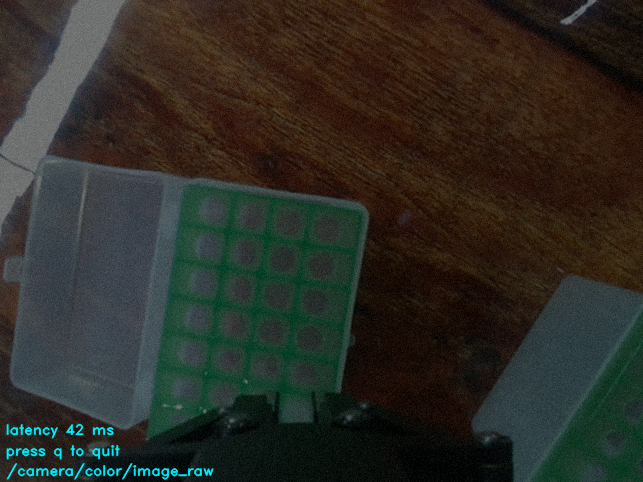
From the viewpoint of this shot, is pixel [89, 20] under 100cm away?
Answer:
Yes
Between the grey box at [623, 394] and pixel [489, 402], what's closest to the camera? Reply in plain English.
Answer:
It's the grey box at [623, 394].
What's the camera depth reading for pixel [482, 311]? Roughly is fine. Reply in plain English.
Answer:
40cm from the camera.
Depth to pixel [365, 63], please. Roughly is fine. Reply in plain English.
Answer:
I'd say 39cm.
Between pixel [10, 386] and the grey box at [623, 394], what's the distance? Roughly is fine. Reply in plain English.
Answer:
They're about 39cm apart.
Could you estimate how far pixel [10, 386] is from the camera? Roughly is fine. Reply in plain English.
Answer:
I'd say 43cm.
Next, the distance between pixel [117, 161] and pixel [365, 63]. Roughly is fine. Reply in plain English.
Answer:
That's roughly 18cm.
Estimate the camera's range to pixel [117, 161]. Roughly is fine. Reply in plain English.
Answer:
Roughly 41cm.
